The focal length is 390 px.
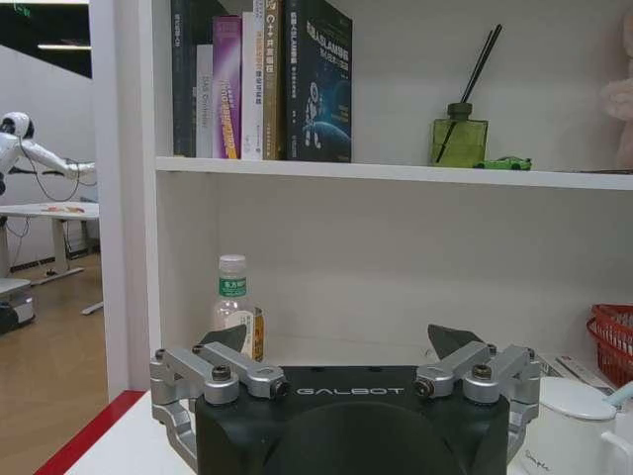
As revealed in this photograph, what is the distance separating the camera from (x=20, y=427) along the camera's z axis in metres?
1.635

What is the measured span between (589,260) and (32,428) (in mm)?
2071

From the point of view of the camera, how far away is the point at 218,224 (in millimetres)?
779

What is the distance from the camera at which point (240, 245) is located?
2.570ft

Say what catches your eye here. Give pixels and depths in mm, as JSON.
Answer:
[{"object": "reed diffuser", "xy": [459, 133], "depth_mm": 667}]

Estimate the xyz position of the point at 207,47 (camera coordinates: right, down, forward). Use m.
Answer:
(-0.163, -0.287, 0.568)

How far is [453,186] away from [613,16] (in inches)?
15.27

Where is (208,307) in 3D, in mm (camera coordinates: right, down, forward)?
(-200, 116, 706)

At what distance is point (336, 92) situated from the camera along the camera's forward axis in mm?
651

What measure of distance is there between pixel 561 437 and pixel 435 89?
1.840 feet

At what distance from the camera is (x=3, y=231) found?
3.162 m

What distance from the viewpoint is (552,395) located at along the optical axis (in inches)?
17.04

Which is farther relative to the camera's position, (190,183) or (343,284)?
(343,284)

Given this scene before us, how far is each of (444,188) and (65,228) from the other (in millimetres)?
5098

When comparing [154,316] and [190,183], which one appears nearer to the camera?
[154,316]

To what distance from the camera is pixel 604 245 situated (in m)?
0.708

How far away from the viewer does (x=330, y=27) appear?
24.42 inches

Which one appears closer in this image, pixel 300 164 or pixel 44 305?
pixel 300 164
